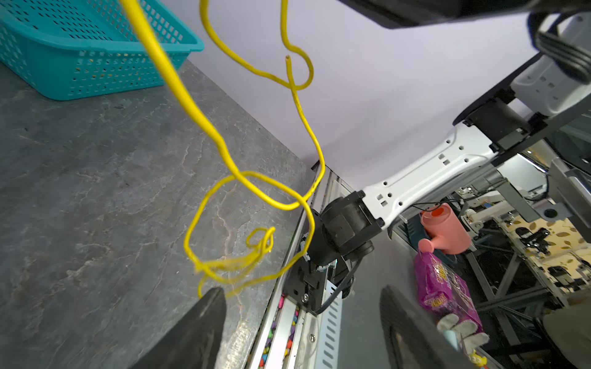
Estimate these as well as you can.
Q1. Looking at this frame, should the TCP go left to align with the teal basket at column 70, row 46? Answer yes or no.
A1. yes

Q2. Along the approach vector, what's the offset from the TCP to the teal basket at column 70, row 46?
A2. 193 mm or so.

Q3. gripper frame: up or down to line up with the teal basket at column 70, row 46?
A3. Move the gripper up.

